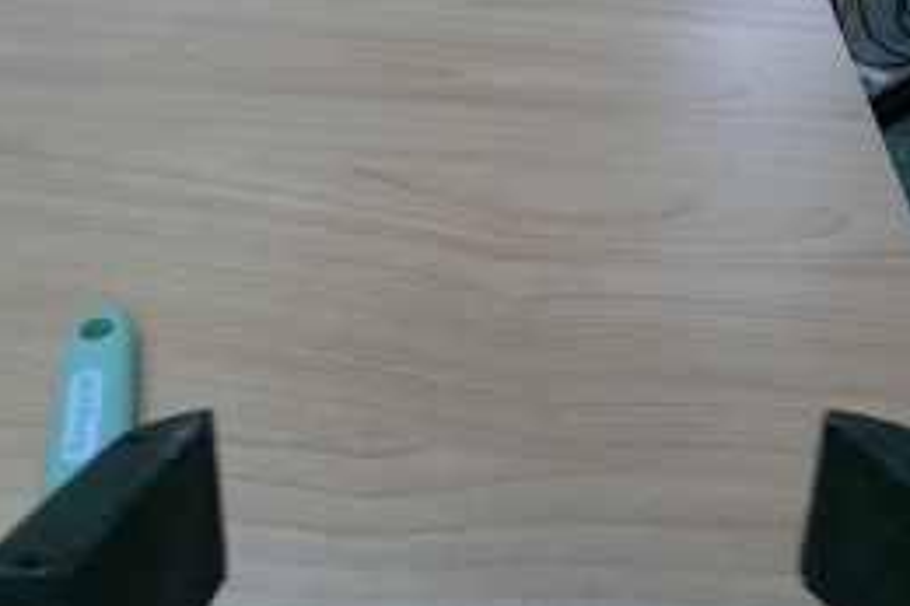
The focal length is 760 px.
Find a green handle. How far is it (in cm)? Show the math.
Position in the image: (89, 418)
Edge pixels: (53, 397), (129, 408)
Size in pixels = sqrt((129 - 53)^2 + (408 - 397)^2) = 77 px
Physical size: about 1.7 cm
Distance from the camera = focal length * physical size / size in pixels = 760 * 1.7 / 77 = 16.8 cm
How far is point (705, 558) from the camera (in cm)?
15.0
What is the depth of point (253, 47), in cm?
26.6
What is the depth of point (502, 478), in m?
0.161
